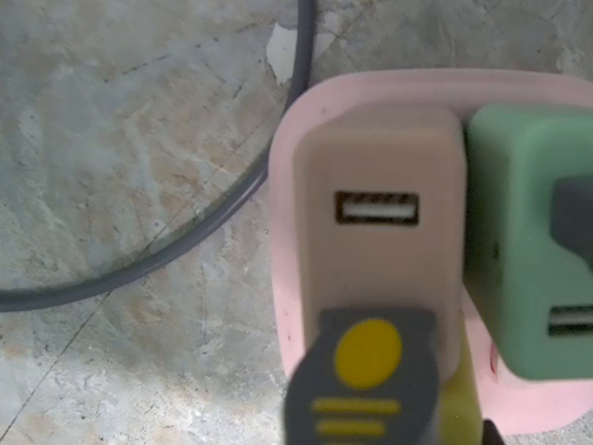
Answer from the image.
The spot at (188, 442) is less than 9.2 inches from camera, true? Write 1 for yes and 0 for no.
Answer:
1
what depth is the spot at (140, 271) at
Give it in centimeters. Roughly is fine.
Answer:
16
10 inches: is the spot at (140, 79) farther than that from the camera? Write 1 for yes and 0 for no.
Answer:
0
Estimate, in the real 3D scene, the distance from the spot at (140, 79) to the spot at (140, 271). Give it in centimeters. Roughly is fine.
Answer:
6
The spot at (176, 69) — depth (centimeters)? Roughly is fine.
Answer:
14
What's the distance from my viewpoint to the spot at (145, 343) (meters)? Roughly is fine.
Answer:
0.18
